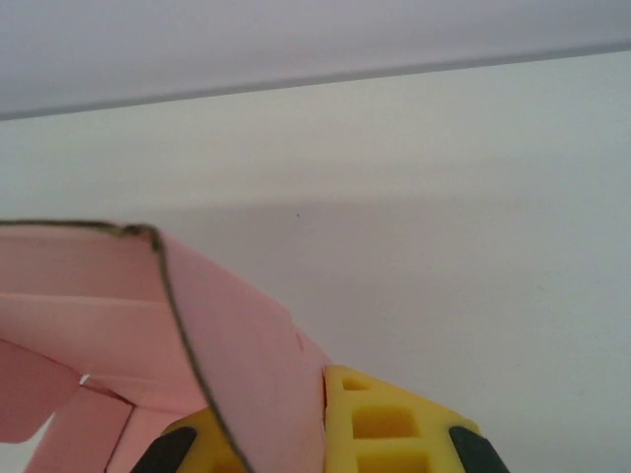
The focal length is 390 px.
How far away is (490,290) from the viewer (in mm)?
217

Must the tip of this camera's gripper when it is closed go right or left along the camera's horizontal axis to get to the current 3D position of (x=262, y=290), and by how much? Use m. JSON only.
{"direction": "left", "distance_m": 0.036}

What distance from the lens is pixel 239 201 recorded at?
300 mm

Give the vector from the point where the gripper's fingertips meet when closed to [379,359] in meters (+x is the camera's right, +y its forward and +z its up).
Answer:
(0.032, 0.113, -0.030)

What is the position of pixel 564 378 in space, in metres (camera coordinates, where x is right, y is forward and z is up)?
(0.119, 0.184, -0.069)

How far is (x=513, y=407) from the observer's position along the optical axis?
181mm

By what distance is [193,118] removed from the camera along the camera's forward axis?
38.4 cm

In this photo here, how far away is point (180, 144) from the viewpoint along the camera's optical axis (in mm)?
361

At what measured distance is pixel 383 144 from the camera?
30.8 centimetres

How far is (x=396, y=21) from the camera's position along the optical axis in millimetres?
371

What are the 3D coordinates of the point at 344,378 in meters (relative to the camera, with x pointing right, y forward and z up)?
(0.006, 0.083, -0.031)

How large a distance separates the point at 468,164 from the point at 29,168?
1.366 ft

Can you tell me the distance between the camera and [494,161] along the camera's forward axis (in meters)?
0.275

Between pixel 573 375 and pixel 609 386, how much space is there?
1.5 cm

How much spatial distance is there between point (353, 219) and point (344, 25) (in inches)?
8.95

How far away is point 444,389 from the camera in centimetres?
19.1

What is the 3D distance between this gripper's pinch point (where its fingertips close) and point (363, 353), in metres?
0.122

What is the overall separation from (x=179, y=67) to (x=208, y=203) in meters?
0.221

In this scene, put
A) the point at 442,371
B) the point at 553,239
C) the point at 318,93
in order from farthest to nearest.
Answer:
the point at 318,93 → the point at 553,239 → the point at 442,371

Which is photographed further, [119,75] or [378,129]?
[119,75]

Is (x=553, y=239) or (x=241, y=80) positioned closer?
(x=553, y=239)

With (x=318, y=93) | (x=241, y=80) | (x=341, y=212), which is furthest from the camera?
(x=241, y=80)

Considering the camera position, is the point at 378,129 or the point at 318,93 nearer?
the point at 378,129

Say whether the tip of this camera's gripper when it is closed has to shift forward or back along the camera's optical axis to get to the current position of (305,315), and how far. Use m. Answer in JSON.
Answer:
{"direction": "forward", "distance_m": 0.136}

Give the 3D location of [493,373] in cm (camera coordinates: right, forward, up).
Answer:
(8.8, 19.1, -6.9)

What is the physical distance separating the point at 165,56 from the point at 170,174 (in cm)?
17.8

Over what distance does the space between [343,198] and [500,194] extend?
0.348 feet
